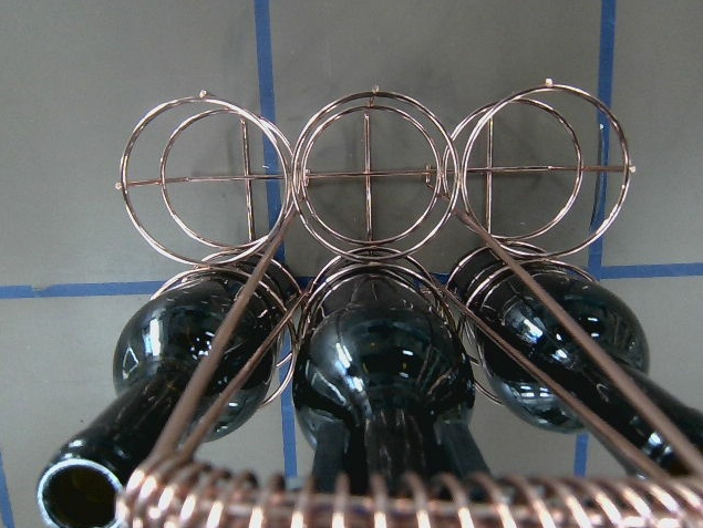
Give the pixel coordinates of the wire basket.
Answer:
[369, 172]

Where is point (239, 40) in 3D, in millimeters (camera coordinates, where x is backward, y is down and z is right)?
(-355, -155, -78)

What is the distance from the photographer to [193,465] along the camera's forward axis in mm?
132

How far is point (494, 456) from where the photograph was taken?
1.374ft

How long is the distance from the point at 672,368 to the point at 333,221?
291 mm

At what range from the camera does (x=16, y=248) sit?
38.9 centimetres

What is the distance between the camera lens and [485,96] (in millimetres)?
360

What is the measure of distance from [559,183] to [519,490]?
0.302 metres

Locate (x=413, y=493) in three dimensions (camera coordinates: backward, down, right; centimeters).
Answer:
(-11.8, 5.3, 1.4)

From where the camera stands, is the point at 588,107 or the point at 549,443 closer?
the point at 588,107

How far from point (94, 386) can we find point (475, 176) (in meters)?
0.340

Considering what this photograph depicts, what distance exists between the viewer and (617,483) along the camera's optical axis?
0.370 feet

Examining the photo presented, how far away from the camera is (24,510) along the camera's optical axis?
0.436 metres

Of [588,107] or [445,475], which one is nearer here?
[445,475]

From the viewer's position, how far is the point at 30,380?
0.411m

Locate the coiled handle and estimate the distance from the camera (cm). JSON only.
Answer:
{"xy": [363, 498], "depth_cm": 11.8}

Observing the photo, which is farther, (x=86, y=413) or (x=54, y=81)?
(x=86, y=413)

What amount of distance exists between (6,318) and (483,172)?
38.2 centimetres

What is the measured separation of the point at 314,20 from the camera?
1.154 feet
